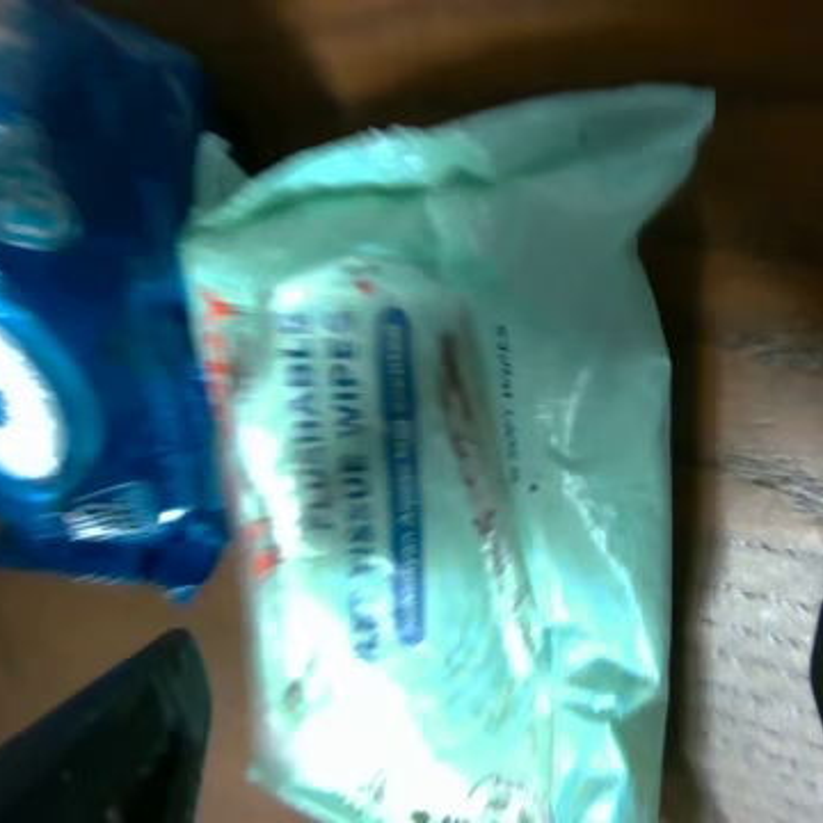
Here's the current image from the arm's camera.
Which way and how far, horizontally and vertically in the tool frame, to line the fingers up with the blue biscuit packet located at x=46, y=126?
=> It's 6.0 centimetres left and 6.4 centimetres up in the gripper's frame.
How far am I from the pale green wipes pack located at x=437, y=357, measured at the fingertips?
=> It's 4.2 centimetres.
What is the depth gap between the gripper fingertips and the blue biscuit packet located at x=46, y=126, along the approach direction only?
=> Around 3.5 centimetres to go.
